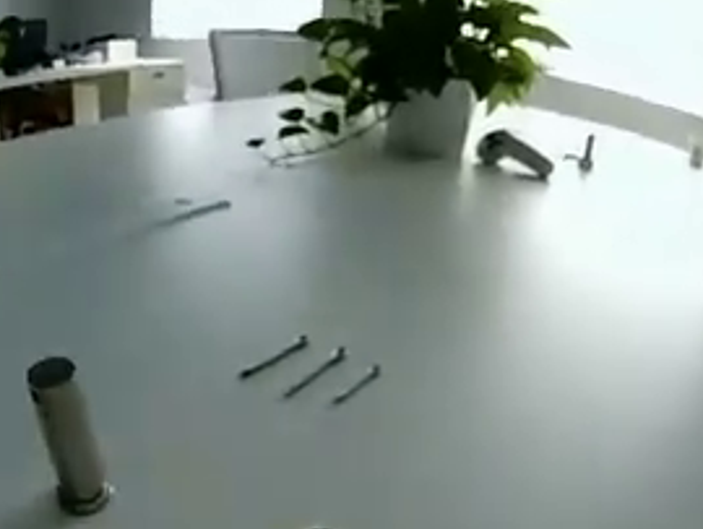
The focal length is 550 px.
<question>I'd like the distance from the camera to the spot at pixel (19, 92). No need to be exact.</question>
<answer>313 cm</answer>
<question>Please tell me the depth of the spot at pixel (82, 113) as seen from the camera. No need to be exact.</question>
<answer>321 cm</answer>
<question>is the spot at pixel (160, 256) behind the spot at pixel (657, 371) depth-wise</question>
<answer>yes</answer>
<question>For this photo, is the spot at pixel (95, 459) or the spot at pixel (644, 40) closer to the camera?</question>
<answer>the spot at pixel (95, 459)</answer>
<question>Work out how far the spot at pixel (61, 501) is from the camera's viewpoint. No need to be exact.</question>
<answer>19 cm</answer>
<question>How far off is the spot at pixel (657, 371) from the spot at pixel (82, 113)? No need to be exact.</question>
<answer>365 cm</answer>
